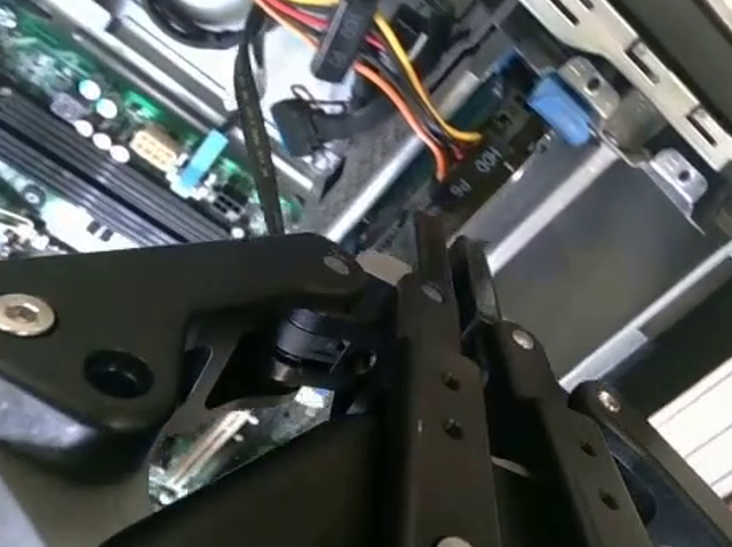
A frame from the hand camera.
**Question:** Depth of the surface at 663,463 from the viewer, in meters? Roughly is fine.
**Answer:** 0.10

**Question:** In three-dimensional space, how far apart are the surface at 550,435 and the surface at 354,368, in meters? Roughly is fine.
**Answer:** 0.04

**Question:** Compare the depth of the surface at 550,435 and the surface at 465,88; which is closer to the camera?
**Answer:** surface at 550,435

**Question:** Is the surface at 268,520 located more distant from the camera compared to the surface at 407,194? Write 1 for yes and 0 for no.
**Answer:** 0

**Question:** Looking at this photo, what's the depth of the surface at 354,368, in meters? Roughly is fine.
**Answer:** 0.11

